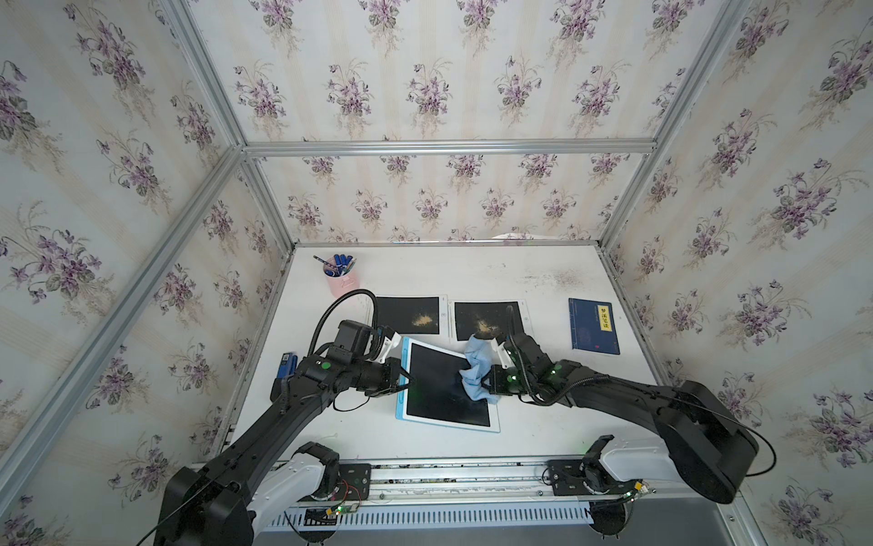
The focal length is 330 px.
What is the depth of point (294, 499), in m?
0.575
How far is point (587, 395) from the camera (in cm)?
57.6
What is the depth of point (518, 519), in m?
0.711
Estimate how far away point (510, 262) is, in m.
1.187
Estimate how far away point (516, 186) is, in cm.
112.0
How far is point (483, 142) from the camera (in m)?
0.990
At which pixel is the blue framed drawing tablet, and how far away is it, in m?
(432, 395), 1.015 m
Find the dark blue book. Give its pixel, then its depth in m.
(593, 329), 1.003 m
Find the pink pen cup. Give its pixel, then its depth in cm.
(348, 282), 101.3 cm
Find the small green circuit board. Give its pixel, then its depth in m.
(341, 509), 0.711 m
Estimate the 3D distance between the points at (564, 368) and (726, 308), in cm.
46.4
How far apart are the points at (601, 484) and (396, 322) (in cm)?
64.0
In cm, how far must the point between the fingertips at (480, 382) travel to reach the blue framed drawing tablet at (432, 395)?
21.4
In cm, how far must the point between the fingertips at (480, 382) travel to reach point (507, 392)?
10.3
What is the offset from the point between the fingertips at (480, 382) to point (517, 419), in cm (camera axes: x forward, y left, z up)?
-2.0, -9.0, -8.7
